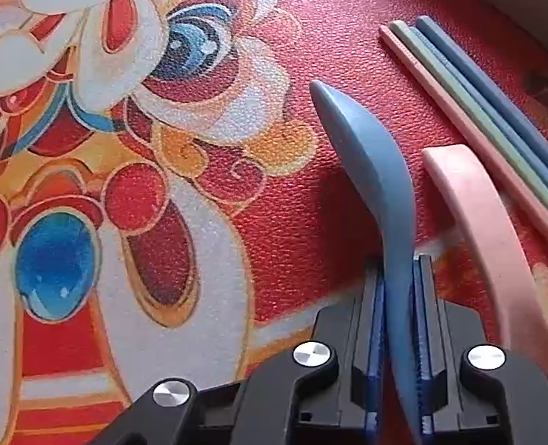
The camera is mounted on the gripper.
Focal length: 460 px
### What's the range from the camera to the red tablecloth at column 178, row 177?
Around 15.7cm.

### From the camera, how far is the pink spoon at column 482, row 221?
Around 12.0cm.

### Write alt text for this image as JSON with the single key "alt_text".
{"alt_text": "A robot gripper around a blue utensil, beside a pink utensil and pastel sticks on a red patterned surface"}

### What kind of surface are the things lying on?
A red surface with a colourful illustrated pattern

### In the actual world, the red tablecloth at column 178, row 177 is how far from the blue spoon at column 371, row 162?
Around 6.9cm.

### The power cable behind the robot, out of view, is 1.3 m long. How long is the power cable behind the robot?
The power cable behind the robot is 1.3 m long.

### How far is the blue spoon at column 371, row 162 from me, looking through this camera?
Around 12.2cm.

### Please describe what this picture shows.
A dark gripper with silver screws reaches in from the bottom, with a blue utensil between its jaws. A pink utensil lies to the right, and several slim pastel sticks rest in the upper right corner. Everything is over a red surface printed with a bright, ornate design.

